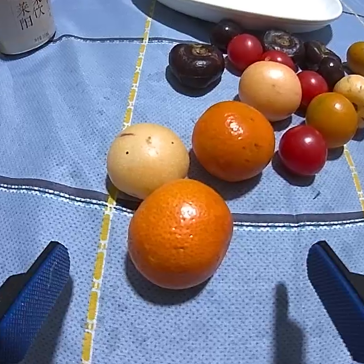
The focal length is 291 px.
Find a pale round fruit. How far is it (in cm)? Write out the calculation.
Location: (148, 160)
Opposite edges: (109, 176), (180, 139)
Size in pixels = √((180 - 109)² + (176 - 139)²) = 80 px
True size ≈ 4.1 cm
Depth = focal length · true size / size in pixels = 291 · 4.1 / 80 = 14.9 cm
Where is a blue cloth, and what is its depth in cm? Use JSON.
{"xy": [3, 137], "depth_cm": 17.5}
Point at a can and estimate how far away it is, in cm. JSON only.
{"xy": [19, 4], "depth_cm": 19.4}
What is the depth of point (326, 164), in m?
0.180
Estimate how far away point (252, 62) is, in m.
0.213
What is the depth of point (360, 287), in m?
0.072
